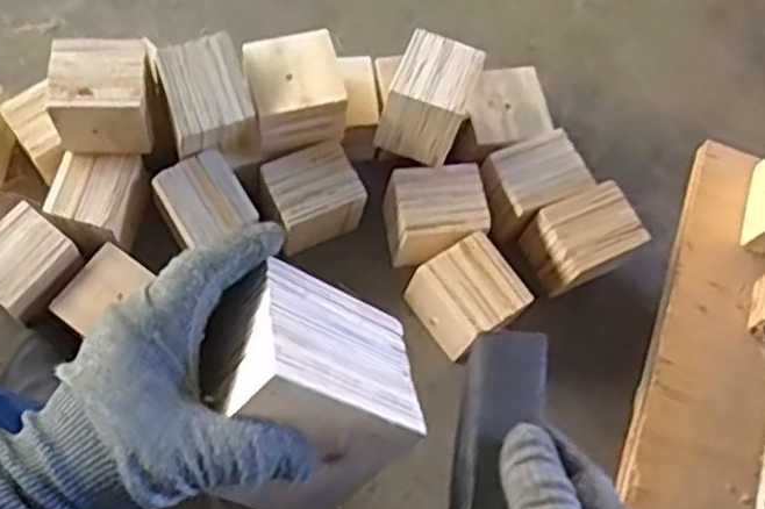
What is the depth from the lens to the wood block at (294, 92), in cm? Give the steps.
Edge pixels: (284, 36), (307, 145)
Actual size across the line of sight ≈ 11.8 cm
Size in pixels = √((307 − 284)² + (145 − 36)²) = 111 px
Focal length ≈ 800 px
Depth = focal length × actual size / size in pixels = 800 × 11.8 / 111 = 85.0 cm
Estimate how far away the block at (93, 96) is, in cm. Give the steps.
Edge pixels: (99, 38), (99, 153)
Actual size across the line of sight ≈ 11.8 cm
Size in pixels = 153 − 38 = 115 px
Depth = focal length × actual size / size in pixels = 800 × 11.8 / 115 = 82.1 cm
